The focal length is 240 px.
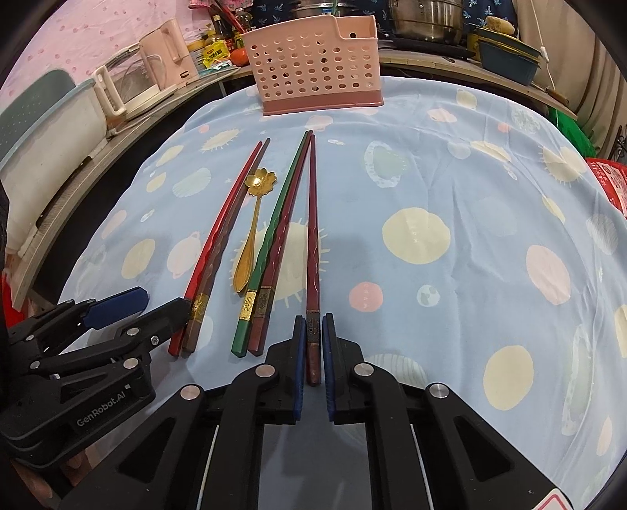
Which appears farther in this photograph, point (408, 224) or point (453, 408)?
point (408, 224)

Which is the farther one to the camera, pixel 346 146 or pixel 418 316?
pixel 346 146

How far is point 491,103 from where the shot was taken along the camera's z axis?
232mm

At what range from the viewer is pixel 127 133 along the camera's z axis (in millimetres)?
324

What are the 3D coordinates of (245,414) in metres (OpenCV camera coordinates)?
(-0.018, 0.040, 0.054)

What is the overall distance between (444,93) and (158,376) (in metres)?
0.471

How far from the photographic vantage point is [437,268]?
134 millimetres

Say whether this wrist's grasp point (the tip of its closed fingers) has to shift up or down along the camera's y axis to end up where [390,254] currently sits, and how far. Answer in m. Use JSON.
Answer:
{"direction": "up", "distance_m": 0.042}

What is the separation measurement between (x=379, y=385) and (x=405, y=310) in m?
0.067

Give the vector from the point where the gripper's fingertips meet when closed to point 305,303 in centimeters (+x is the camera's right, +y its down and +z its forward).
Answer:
(-0.7, -1.4, 0.9)

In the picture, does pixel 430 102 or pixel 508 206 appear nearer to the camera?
pixel 508 206

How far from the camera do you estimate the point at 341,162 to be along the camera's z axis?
0.207 meters

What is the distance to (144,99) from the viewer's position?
1.342 feet

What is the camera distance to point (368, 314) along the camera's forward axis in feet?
0.418

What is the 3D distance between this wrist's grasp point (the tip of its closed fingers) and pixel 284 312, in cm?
2.2

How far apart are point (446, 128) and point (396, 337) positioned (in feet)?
0.835

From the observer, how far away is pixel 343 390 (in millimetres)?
68

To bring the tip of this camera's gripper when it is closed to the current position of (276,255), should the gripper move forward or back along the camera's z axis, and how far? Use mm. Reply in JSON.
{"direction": "forward", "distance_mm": 26}

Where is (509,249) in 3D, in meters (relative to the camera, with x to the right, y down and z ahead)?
(0.134, -0.010, 0.128)

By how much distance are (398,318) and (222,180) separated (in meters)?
0.210

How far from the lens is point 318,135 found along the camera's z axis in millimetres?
243

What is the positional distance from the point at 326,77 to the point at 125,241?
328 mm

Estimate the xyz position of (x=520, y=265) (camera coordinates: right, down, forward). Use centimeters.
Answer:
(13.7, 0.1, 12.0)

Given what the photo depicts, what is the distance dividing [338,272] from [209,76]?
2.307 ft

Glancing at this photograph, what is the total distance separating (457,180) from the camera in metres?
0.171

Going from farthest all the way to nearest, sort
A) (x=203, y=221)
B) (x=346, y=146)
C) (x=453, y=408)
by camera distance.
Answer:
(x=346, y=146) → (x=203, y=221) → (x=453, y=408)

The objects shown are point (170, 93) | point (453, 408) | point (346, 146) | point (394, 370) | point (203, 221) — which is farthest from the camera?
point (170, 93)
